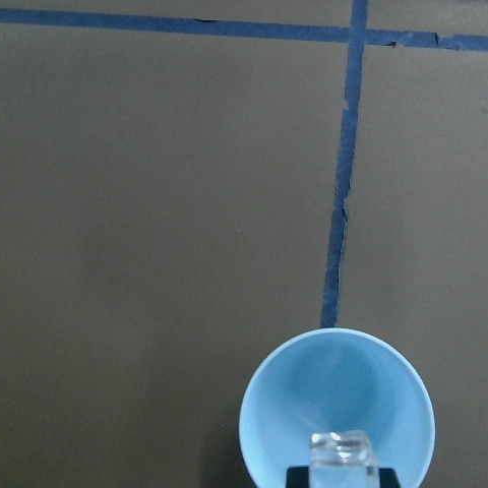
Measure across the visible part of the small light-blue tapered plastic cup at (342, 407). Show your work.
Real span ~ 7.7 cm
Edge pixels: (241, 407), (431, 407)
Span in pixels = 431 - 241 = 190 px
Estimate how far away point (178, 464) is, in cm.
27.0
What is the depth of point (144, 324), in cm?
28.0
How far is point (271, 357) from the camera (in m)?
0.192
